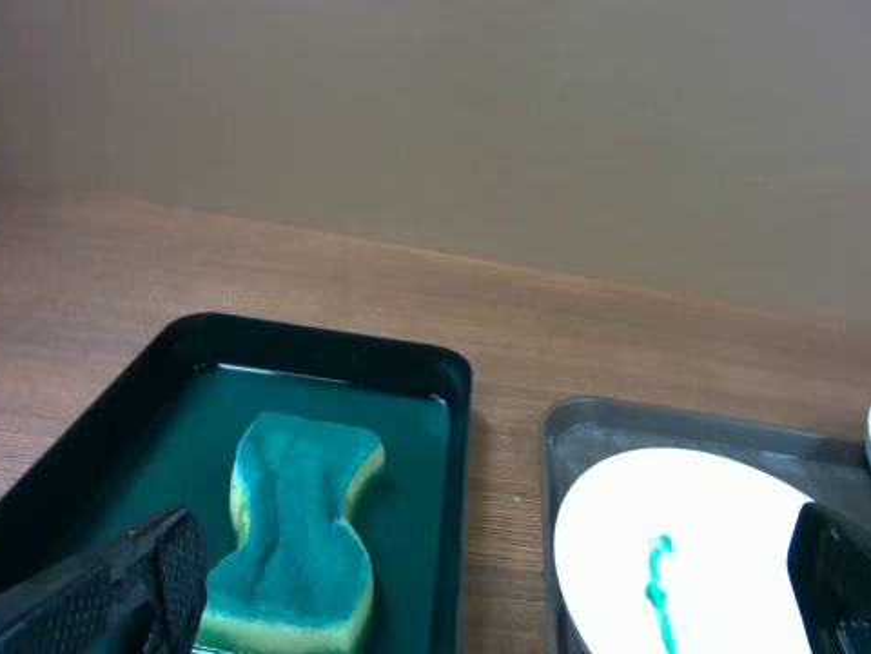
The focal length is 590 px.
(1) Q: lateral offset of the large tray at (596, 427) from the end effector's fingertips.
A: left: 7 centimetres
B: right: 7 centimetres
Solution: B
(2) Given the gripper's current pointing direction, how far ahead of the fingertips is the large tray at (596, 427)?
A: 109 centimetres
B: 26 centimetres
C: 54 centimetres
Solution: B
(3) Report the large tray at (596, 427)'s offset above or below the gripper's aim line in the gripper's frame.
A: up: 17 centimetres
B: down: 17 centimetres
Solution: B
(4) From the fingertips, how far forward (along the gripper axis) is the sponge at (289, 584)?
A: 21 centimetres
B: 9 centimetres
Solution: B
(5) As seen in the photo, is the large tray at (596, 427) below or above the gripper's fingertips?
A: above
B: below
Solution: A
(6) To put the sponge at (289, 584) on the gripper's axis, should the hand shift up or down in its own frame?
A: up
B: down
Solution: B
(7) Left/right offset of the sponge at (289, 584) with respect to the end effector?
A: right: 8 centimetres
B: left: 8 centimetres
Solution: B
